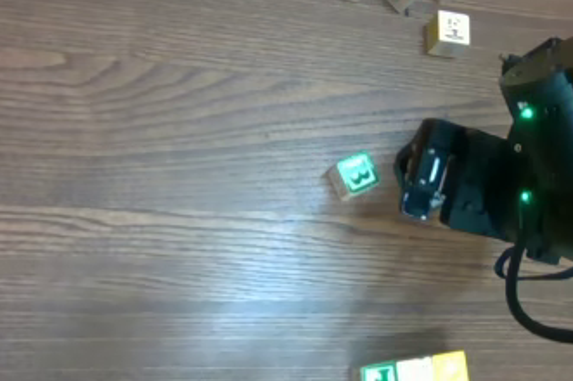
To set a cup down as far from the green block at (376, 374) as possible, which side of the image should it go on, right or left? left
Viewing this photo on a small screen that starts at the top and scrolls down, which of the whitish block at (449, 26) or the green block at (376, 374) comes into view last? the green block
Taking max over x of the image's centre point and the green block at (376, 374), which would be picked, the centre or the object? the object
